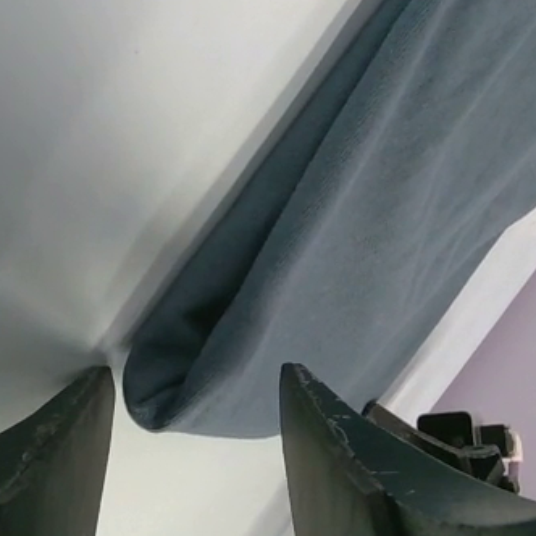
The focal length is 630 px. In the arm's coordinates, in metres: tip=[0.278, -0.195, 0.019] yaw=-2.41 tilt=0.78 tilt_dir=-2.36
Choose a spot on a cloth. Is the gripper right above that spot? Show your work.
Cloth: pixel (435, 136)
Where the gripper would land: (185, 374)
Error right in the image ≈ 0.089 m
Error up in the image ≈ 0.026 m
Image right, in the arm's axes = (cos(yaw), sin(yaw)) = (cos(-2.41), sin(-2.41)) = (-0.744, -0.668)
Image up, in the arm's axes = (-sin(yaw), cos(yaw)) = (0.668, -0.744)
Move = error right * image right + error up * image up = 0.089 * (-0.744, -0.668) + 0.026 * (0.668, -0.744) = (-0.049, -0.079) m
Goal = tip + move = (0.278, -0.195) + (-0.049, -0.079) = (0.229, -0.274) m
Length of the move = sqrt((-0.049)^2 + (-0.079)^2) = 0.093 m
Lined up (within 0.02 m)? 0.093 >= 0.02, so no
